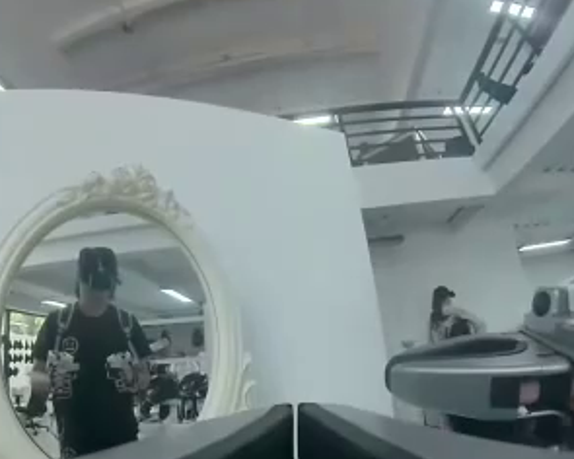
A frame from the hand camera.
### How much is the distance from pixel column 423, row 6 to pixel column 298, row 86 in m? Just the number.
1.79

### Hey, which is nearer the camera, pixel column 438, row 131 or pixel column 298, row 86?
pixel column 438, row 131

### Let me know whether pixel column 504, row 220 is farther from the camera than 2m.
yes

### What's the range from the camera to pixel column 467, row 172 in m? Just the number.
2.39

